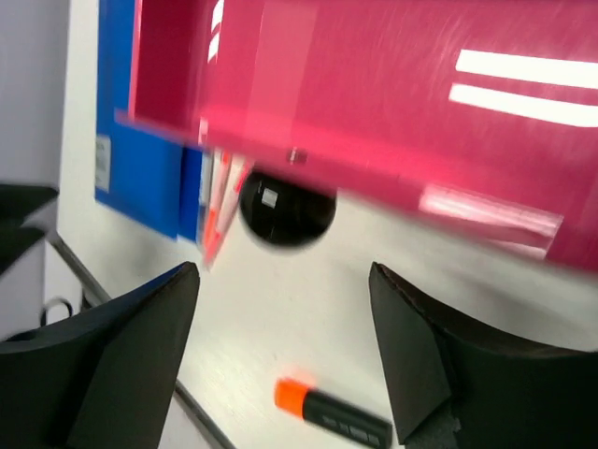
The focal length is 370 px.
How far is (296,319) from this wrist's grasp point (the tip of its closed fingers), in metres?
0.181

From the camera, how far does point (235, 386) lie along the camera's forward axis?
15.07 inches

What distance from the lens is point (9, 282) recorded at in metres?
0.725

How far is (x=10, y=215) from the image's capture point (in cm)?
34.8

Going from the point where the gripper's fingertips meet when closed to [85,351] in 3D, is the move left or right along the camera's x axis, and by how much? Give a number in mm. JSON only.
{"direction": "left", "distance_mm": 36}

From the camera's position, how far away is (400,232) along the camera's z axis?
0.823 feet

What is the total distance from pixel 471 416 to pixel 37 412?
7.5 centimetres

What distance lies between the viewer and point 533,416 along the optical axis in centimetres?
5.3

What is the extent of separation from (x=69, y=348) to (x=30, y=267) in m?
0.846

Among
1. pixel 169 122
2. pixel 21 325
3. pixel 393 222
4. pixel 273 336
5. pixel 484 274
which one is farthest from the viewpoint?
pixel 21 325

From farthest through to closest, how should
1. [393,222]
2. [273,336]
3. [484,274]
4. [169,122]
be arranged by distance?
[273,336], [393,222], [484,274], [169,122]

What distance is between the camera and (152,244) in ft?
1.541

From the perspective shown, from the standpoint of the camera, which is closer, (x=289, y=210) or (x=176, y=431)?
(x=289, y=210)

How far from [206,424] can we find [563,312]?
15.31 inches

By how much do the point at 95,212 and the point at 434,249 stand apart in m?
0.538

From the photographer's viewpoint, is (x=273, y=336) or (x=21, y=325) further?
(x=21, y=325)

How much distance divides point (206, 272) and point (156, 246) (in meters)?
0.107

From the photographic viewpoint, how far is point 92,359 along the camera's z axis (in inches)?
2.91

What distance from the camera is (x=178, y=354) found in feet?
0.420

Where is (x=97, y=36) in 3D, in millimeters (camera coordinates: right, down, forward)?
(-274, -263, 491)

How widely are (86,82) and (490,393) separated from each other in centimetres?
67.3

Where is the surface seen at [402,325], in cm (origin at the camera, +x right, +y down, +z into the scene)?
(3.0, 2.8, 10.6)

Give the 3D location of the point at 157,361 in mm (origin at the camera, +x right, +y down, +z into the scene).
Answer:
(-42, 39, 107)

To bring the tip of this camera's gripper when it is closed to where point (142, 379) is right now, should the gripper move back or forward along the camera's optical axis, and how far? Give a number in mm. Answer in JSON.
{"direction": "back", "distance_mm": 52}

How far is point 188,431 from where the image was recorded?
1.453ft

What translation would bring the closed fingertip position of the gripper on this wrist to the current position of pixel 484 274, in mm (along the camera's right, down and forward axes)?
(117, 10, 69)

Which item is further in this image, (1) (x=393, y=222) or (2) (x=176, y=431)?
(2) (x=176, y=431)
